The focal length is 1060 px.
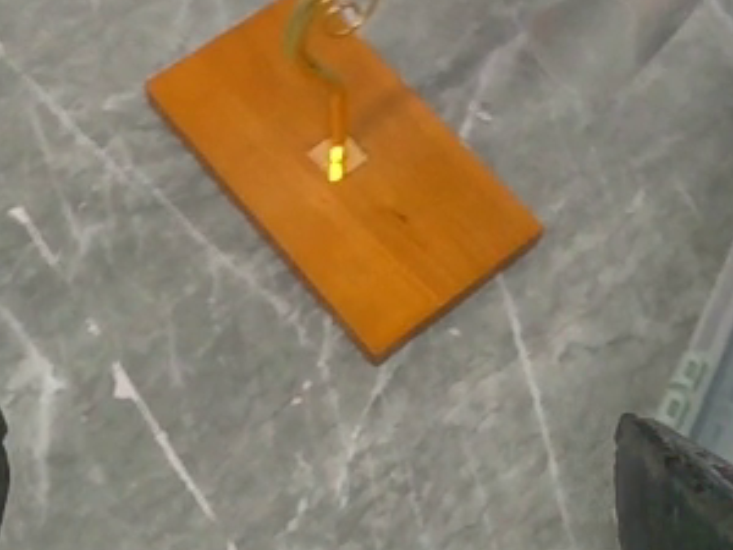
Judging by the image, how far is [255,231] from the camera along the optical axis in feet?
1.958

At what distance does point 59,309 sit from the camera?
1.878ft

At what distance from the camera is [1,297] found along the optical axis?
574 mm

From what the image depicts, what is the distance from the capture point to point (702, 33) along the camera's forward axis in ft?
2.197

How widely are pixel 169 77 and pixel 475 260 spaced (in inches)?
8.16

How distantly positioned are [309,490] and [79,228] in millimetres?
198

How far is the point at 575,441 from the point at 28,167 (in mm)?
344

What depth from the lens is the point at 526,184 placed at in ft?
2.027

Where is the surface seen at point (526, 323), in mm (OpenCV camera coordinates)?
(88, 27, 581)

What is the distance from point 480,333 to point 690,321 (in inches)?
4.64

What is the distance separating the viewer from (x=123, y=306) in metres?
0.574

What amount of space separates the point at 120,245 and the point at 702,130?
0.350 meters

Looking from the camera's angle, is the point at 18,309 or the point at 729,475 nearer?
the point at 729,475

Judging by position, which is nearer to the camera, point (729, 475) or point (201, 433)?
point (729, 475)

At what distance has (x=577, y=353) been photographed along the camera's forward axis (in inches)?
22.66

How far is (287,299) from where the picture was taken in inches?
22.85

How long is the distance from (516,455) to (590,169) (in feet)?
0.592

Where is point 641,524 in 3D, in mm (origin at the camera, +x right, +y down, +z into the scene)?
(35, 32, 133)

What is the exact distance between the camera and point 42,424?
545 mm

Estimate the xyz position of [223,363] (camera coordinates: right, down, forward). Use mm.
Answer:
(-77, 47, 563)
